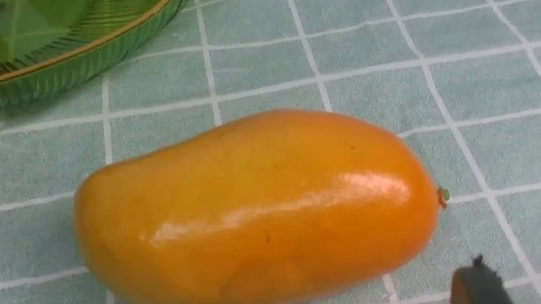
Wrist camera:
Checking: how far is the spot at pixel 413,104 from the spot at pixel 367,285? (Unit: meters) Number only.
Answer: 0.097
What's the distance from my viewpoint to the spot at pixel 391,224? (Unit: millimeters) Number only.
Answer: 233
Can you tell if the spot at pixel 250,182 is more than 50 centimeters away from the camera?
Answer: no
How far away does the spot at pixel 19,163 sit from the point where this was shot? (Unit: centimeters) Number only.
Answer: 32.0
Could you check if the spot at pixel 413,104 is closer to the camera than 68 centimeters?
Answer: yes
